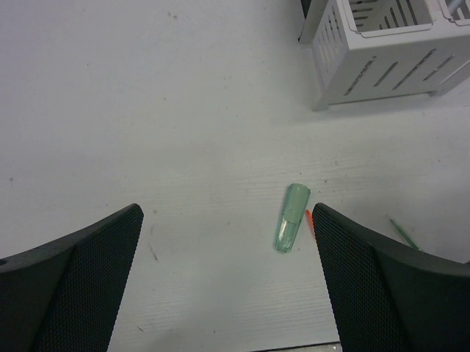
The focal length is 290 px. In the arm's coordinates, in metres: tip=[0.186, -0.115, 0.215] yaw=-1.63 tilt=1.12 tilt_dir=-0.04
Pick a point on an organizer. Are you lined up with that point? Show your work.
Organizer: at (379, 48)
Spot straight below the gripper: (234, 244)
Error right in the image ≈ 0.139 m
Error up in the image ≈ 0.176 m
Image right, in the arm's axes = (cos(yaw), sin(yaw)) = (cos(-1.63), sin(-1.63)) = (-0.059, -0.998)
Image up, in the arm's axes = (-sin(yaw), cos(yaw)) = (0.998, -0.059)
Move = error right * image right + error up * image up = 0.139 * (-0.059, -0.998) + 0.176 * (0.998, -0.059) = (0.167, -0.149) m
Target = tip + move = (0.186, -0.115) + (0.167, -0.149) = (0.353, -0.264) m
Distance to move = sqrt(0.167^2 + (-0.149)^2) = 0.224 m
Lined up (within 0.02 m)? 0.224 >= 0.02, so no
